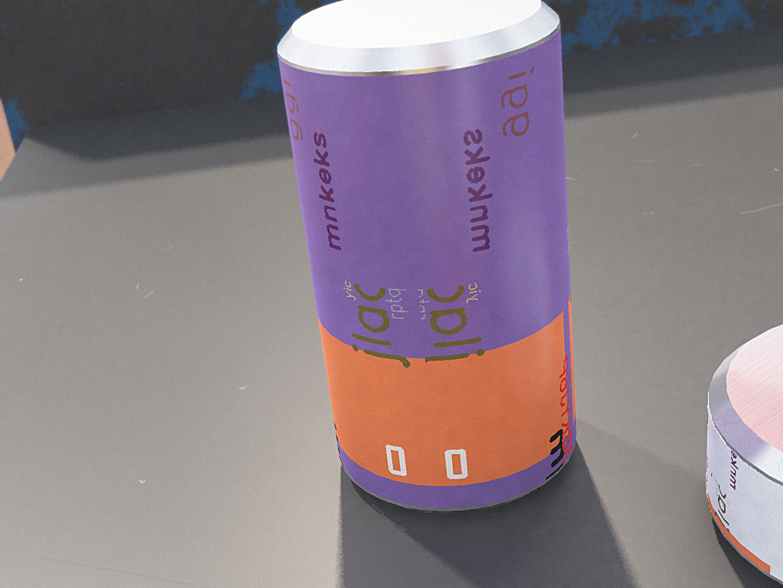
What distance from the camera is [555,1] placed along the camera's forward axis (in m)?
0.65

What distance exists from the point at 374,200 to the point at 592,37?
1.471ft

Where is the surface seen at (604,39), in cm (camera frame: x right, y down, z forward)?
(12.5, -15.0, 66.3)

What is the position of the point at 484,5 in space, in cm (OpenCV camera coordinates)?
(2.2, -6.7, 26.1)

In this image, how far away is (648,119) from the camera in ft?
1.79

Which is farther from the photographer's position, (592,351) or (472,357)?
(592,351)

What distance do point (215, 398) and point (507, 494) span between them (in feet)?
0.36

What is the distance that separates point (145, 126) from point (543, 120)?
1.352 ft

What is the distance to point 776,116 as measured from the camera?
530 mm

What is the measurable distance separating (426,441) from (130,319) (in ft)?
0.56

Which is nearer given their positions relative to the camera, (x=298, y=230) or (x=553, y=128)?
(x=553, y=128)

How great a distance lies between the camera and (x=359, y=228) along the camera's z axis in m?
0.26

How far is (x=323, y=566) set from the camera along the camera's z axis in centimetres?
27.7

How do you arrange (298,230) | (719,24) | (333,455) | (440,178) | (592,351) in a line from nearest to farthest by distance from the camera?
(440,178)
(333,455)
(592,351)
(298,230)
(719,24)

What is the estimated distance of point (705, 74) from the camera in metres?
0.60

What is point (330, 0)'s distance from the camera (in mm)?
634

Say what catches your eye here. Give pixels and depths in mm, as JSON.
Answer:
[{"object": "can", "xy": [437, 242], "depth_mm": 252}]

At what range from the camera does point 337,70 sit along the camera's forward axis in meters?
0.24
